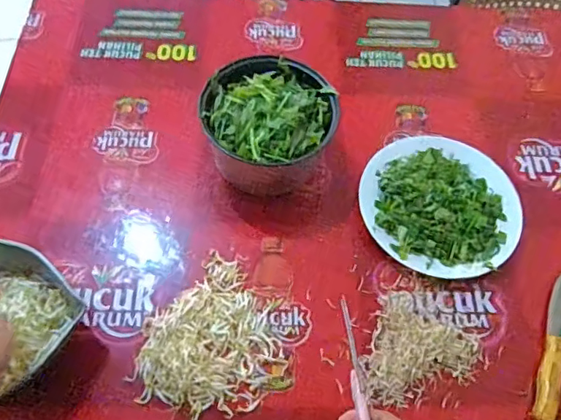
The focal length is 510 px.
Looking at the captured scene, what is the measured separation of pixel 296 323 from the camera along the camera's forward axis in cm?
63.7

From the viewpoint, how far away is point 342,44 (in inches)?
33.75

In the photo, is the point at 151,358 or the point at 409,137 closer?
the point at 151,358

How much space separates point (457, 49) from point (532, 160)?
235mm

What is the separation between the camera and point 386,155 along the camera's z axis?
29.16 inches

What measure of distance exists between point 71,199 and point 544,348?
643mm

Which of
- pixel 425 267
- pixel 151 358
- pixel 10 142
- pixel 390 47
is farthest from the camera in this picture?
pixel 390 47

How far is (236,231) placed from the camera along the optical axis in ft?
2.273

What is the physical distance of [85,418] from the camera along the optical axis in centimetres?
57.7

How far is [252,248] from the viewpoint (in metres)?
0.683

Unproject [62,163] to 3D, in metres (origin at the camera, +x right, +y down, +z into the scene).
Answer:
(-0.311, -0.066, 0.730)

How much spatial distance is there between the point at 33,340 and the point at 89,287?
0.299 feet

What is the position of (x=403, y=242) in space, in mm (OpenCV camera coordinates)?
(161, 43, 672)

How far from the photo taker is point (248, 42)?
0.855 metres

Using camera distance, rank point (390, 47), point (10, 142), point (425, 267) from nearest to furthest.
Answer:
1. point (425, 267)
2. point (10, 142)
3. point (390, 47)

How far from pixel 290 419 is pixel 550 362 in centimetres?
31.9

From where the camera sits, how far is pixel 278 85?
68.7 centimetres

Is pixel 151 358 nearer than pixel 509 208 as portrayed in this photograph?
Yes

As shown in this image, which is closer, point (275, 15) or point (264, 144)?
point (264, 144)

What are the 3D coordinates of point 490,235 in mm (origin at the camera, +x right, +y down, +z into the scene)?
(280, 34, 684)

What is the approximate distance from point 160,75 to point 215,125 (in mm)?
223

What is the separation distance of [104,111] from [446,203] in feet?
1.695

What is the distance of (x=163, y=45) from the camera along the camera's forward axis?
840mm
